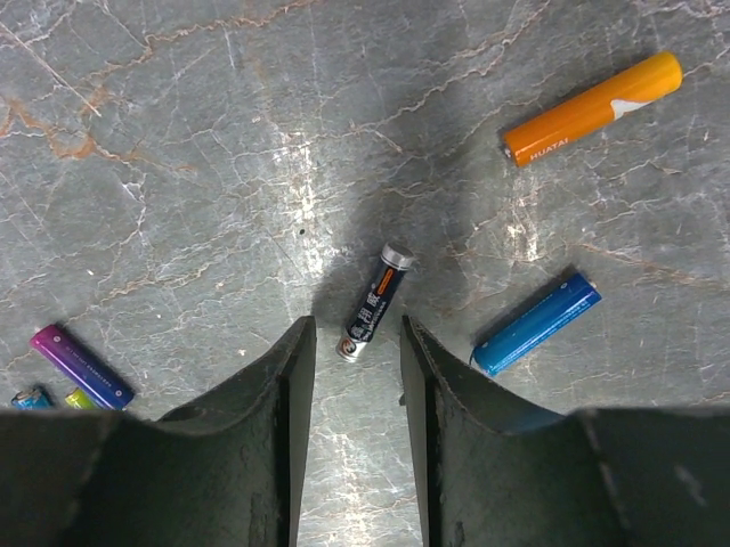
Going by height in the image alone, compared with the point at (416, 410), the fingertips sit higher.
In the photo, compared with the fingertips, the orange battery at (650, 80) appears higher.
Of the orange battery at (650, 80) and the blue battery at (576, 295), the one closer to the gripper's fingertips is the blue battery.
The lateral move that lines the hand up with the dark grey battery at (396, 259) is 1.2 centimeters to the right.
